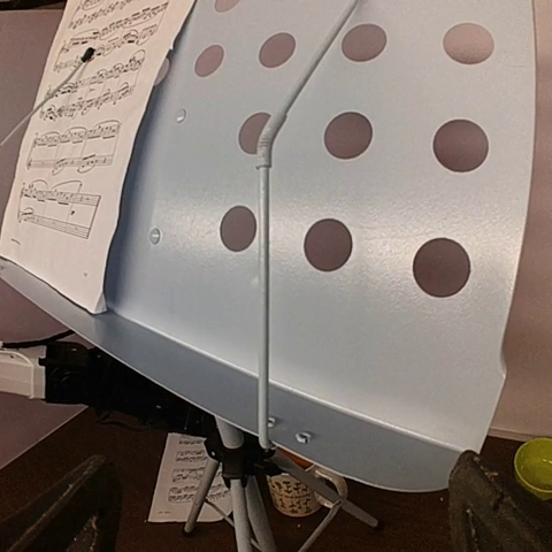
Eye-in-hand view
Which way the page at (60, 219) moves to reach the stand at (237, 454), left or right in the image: right.
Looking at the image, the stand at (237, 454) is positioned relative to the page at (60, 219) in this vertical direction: down.
